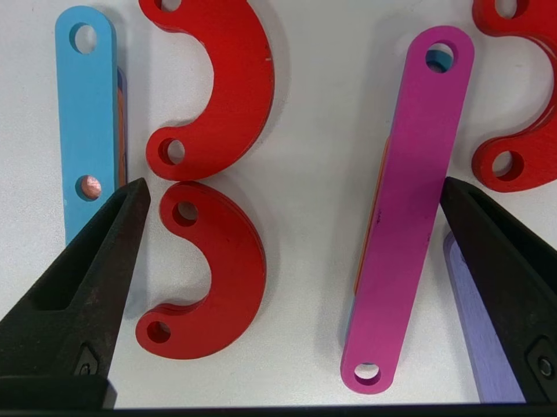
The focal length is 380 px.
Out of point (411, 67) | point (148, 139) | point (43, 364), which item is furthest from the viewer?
point (148, 139)

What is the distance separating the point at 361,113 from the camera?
0.434 ft

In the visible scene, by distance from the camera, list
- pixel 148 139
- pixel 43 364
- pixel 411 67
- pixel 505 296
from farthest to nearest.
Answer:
pixel 148 139
pixel 411 67
pixel 505 296
pixel 43 364

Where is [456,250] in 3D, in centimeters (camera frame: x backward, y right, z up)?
(-13.3, 6.3, -1.5)

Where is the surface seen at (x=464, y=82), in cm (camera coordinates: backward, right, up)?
(-11.7, 5.8, 3.9)

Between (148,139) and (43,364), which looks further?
(148,139)

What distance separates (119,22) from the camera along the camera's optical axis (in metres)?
0.13

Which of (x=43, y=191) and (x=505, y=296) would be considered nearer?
(x=505, y=296)

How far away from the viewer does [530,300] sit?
8.1 cm

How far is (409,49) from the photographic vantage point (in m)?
0.12

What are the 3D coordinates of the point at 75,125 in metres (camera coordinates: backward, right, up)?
(-0.128, -0.071, 0.029)

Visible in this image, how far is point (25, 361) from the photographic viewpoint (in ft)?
0.20

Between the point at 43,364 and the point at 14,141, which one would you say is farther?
the point at 14,141

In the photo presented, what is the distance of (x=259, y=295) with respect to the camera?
0.14m

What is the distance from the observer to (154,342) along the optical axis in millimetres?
148

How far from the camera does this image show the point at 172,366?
159 millimetres

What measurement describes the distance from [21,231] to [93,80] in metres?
0.07

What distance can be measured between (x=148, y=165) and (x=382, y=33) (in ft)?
0.32

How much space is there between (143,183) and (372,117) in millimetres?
81

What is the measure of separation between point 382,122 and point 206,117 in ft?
0.20

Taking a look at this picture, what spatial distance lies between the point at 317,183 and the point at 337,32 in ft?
0.17

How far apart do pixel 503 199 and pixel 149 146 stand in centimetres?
12.8

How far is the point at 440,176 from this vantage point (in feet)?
0.41
